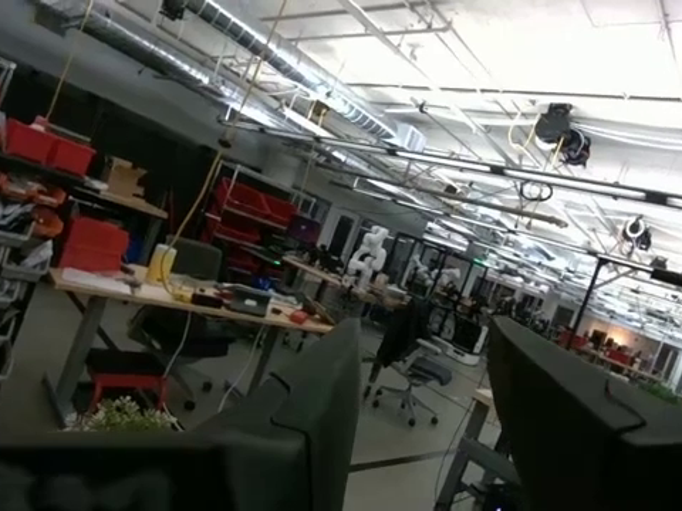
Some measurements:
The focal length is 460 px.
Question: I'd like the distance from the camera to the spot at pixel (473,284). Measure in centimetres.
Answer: roughly 544.9cm

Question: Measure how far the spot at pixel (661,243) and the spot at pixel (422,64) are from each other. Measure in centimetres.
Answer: roughly 338.2cm

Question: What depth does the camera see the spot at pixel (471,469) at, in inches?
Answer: roughly 108.1in

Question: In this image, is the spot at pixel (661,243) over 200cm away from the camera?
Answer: yes

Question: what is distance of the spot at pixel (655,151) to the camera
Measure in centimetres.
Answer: roughly 393.0cm

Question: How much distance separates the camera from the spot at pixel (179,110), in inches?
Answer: roughly 204.9in

